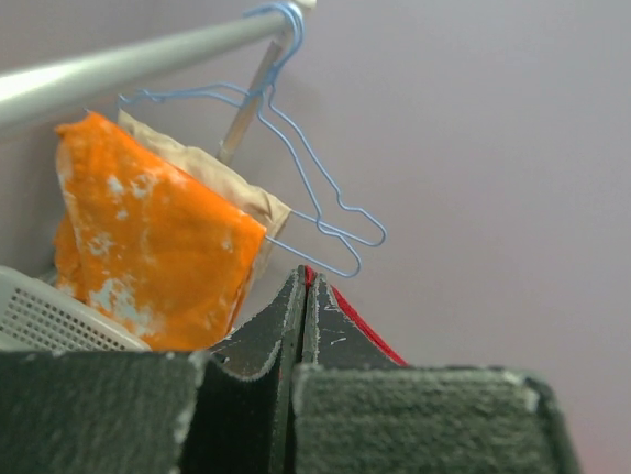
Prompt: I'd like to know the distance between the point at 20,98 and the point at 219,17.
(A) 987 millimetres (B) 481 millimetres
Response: (B) 481 millimetres

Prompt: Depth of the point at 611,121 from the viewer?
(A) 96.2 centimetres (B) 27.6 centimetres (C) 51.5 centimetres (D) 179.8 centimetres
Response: (C) 51.5 centimetres

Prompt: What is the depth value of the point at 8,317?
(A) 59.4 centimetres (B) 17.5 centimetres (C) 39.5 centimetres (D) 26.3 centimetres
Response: (A) 59.4 centimetres

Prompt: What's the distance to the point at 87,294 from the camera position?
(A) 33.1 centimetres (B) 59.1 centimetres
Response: (B) 59.1 centimetres

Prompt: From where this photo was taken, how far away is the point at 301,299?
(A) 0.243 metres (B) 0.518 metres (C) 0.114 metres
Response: (C) 0.114 metres

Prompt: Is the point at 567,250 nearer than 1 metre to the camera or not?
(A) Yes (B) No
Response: (A) Yes

